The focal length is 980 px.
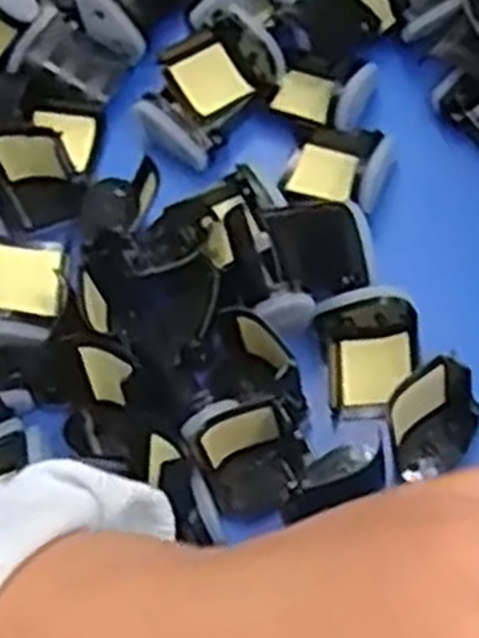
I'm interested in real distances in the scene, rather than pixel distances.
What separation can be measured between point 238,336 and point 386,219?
89mm

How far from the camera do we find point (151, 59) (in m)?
0.412

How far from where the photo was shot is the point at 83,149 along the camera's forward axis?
40.5cm

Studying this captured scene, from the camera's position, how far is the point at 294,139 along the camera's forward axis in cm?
40.2

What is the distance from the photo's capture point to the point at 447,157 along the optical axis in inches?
15.31

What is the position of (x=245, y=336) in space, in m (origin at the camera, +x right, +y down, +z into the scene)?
(0.003, 0.006, 0.345)

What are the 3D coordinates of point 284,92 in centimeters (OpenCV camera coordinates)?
(1.9, -9.4, 41.2)

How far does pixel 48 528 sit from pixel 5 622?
2.7 centimetres

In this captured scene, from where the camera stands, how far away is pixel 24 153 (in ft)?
1.243

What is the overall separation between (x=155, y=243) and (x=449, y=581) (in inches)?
8.77

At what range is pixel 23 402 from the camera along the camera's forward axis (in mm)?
353

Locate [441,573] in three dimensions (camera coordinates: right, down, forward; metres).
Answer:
(0.039, 0.049, 0.185)

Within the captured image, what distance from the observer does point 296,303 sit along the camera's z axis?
13.11 inches

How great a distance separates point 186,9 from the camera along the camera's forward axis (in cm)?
41.8

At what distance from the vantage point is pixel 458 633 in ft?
0.575
